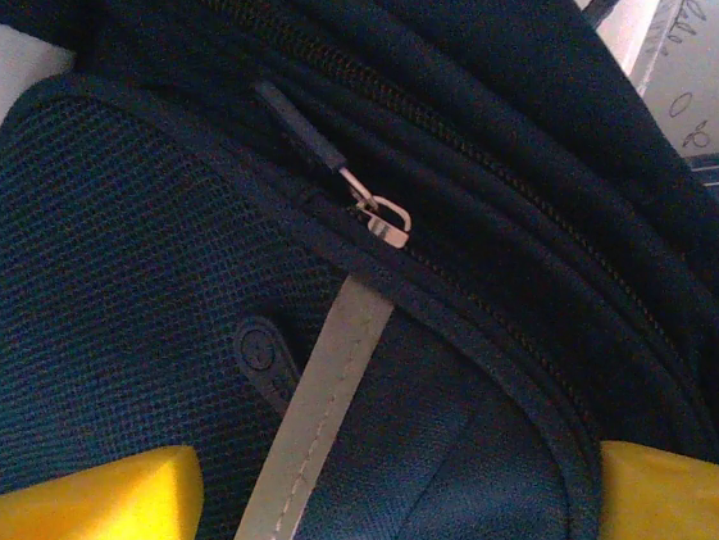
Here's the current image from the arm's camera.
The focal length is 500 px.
does the camera sit more than 20 cm from the spot at (387, 509)
Nope
Estimate the camera's range to the spot at (67, 526). (in centimetres)
Around 6.4 cm.
Estimate the camera's range to the spot at (404, 290). (in centimetres)
Around 8.3 cm.
depth of the spot at (694, 517)
(in centimetres)
6.0 cm.
How far does the camera sit from the spot at (478, 349)? (in centimetres)
Roughly 8.3 cm from the viewpoint.
Depth reading at the spot at (303, 225)? (in centimetres)
About 8.7 cm.
